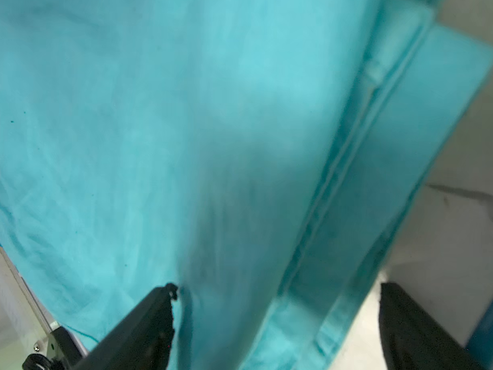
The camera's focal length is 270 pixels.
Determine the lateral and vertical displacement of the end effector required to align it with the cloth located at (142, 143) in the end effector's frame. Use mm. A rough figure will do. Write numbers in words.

Fifty-three millimetres left, then forty-one millimetres up.

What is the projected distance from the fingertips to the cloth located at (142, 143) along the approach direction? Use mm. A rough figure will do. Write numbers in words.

Thirty-five millimetres.

